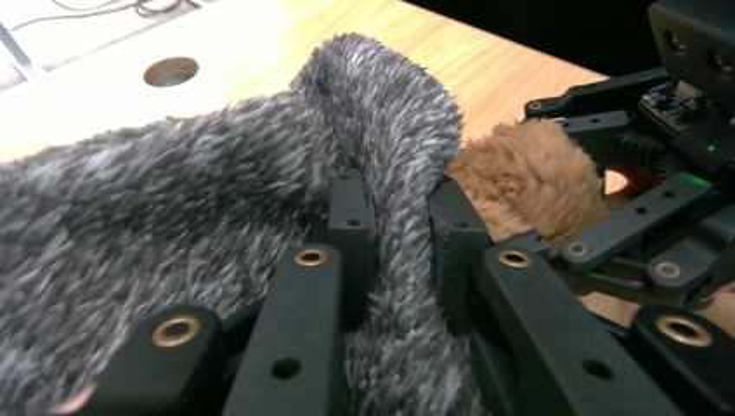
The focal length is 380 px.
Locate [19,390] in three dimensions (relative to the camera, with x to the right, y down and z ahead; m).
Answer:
(-0.079, 0.041, 0.085)

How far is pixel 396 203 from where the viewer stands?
0.093m

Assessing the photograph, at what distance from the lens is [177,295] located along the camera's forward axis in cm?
9.9

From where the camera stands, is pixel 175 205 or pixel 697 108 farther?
pixel 697 108

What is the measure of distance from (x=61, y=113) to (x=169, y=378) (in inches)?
14.24

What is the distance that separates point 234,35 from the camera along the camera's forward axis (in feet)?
1.273

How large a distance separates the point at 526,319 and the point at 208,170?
80 millimetres

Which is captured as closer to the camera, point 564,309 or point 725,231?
point 564,309

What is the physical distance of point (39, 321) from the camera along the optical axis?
0.086 metres

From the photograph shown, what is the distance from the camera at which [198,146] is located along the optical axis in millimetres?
94

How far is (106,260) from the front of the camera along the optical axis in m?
0.092

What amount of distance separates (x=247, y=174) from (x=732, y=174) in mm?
136

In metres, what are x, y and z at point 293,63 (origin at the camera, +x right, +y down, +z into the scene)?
(-0.070, -0.138, 0.358)

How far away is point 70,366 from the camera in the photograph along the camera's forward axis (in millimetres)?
87

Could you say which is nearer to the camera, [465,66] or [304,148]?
[304,148]

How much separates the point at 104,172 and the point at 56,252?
2.2cm

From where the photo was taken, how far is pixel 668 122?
123 millimetres

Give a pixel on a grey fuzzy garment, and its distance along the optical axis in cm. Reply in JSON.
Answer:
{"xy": [174, 208], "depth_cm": 9.5}
